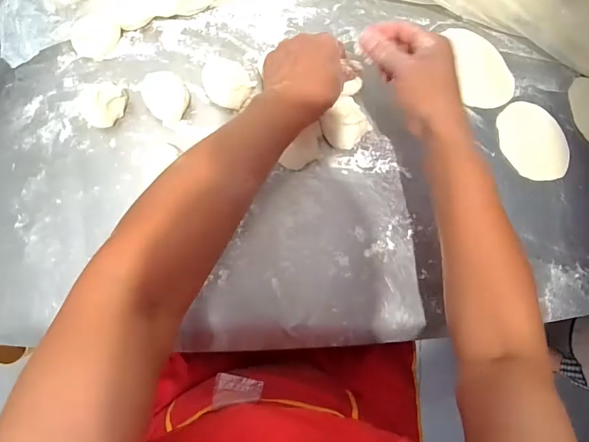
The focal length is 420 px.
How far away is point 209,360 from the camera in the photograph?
501 mm

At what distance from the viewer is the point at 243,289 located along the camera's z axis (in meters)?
0.421

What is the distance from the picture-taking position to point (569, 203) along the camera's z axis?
1.565 feet

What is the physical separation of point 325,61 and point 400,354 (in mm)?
388

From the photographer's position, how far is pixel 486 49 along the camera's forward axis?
0.495 metres

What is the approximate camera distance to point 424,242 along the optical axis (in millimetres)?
446

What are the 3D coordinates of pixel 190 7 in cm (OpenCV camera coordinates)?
(-12.1, -26.2, 44.8)

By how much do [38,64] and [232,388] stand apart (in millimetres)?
449

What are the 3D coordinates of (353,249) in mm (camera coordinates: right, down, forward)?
(63, 30, 435)

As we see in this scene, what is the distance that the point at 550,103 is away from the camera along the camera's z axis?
1.625 feet

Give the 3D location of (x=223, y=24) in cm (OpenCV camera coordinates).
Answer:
(-8.1, -23.8, 45.7)

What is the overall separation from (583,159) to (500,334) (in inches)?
14.35

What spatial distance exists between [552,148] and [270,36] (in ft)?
1.305

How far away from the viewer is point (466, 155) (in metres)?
0.317

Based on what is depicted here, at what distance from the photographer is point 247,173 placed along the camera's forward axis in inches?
11.90

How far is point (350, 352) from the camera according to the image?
52.7 cm
